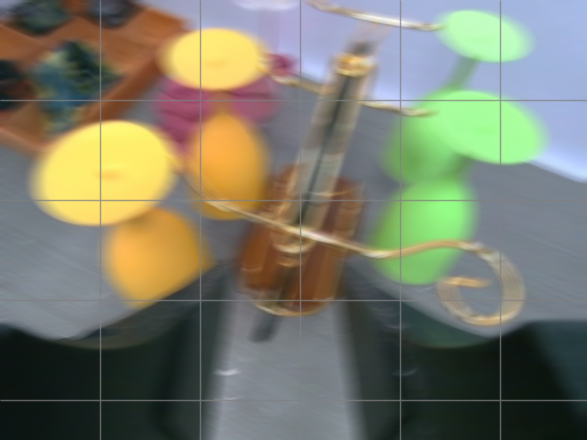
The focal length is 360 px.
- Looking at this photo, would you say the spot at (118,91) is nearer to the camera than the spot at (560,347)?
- Nope.
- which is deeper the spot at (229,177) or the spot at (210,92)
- The spot at (210,92).
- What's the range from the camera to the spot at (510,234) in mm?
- 533 mm.
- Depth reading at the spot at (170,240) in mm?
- 274 mm.
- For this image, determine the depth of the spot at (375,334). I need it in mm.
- 83 mm.
